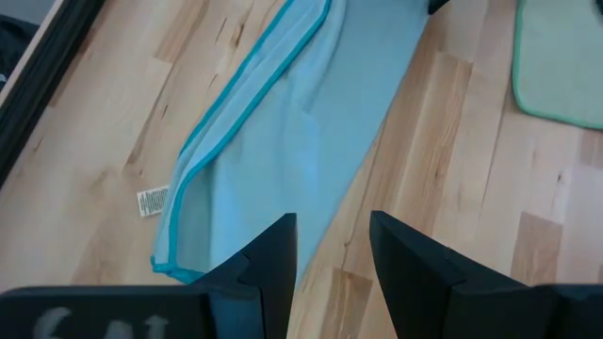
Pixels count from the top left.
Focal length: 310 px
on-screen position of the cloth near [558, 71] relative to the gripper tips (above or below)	above
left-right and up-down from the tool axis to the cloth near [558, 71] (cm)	right: 28 and up: 5
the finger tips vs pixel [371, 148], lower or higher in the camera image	lower
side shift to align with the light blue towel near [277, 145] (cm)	left: 4
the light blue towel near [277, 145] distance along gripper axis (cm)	20
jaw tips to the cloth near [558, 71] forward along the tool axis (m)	0.27
